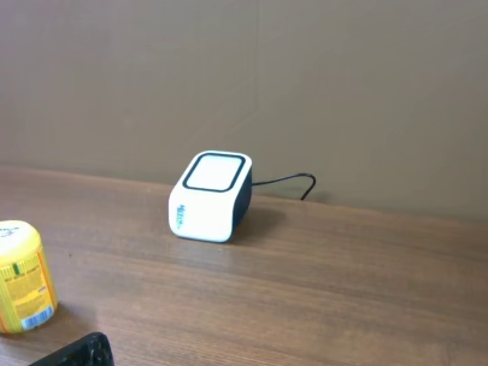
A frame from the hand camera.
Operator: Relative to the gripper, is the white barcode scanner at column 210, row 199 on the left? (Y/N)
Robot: Y
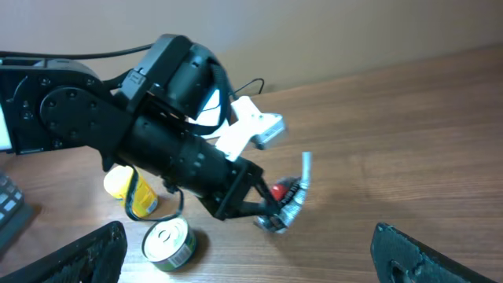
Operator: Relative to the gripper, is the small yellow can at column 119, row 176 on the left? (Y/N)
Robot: Y
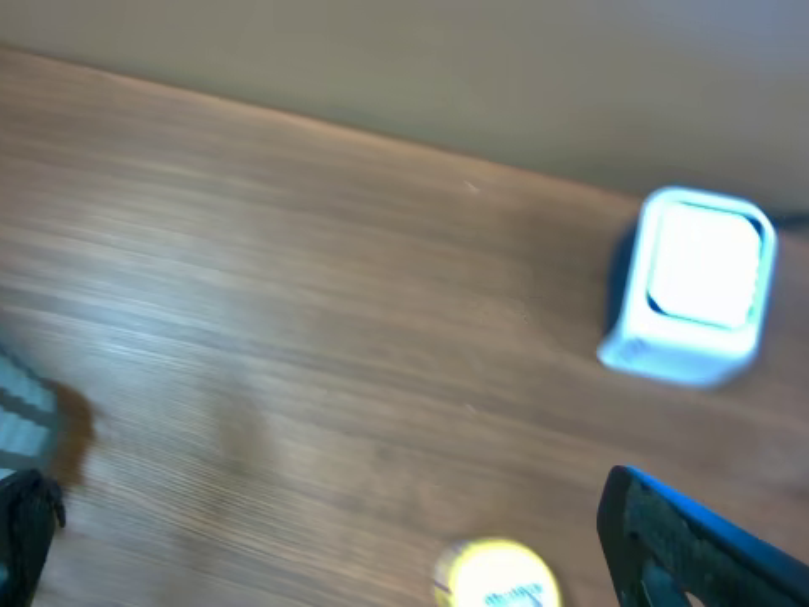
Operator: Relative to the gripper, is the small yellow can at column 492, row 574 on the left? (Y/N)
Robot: N
